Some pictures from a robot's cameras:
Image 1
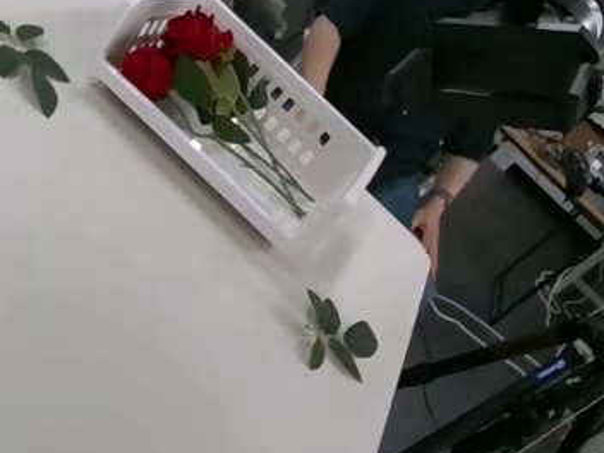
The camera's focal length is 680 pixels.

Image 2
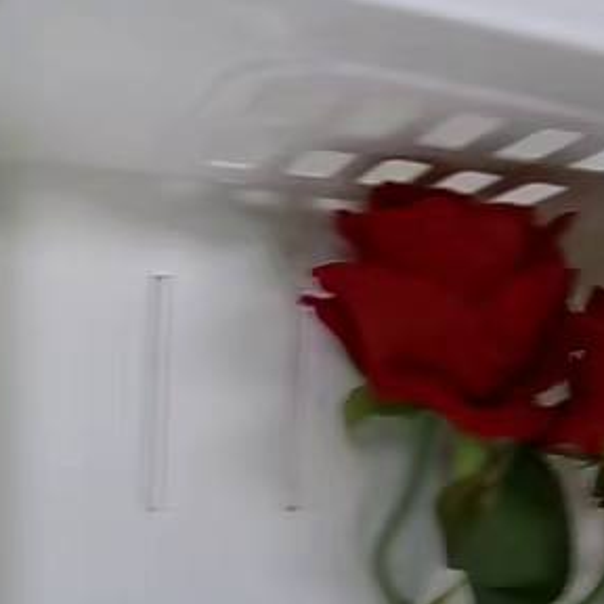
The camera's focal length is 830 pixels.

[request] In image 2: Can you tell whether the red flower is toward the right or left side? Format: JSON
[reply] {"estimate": "right"}
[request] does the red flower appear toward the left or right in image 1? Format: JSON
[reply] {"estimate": "left"}
